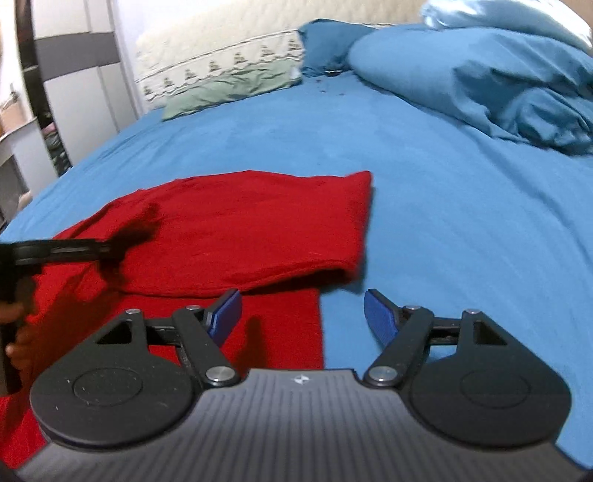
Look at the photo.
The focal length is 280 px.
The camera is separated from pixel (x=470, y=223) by 8.1 inches.
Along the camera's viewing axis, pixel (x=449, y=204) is 9.1 inches out.
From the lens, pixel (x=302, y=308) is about 6.2 inches away.
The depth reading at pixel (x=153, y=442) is 1.5 inches.
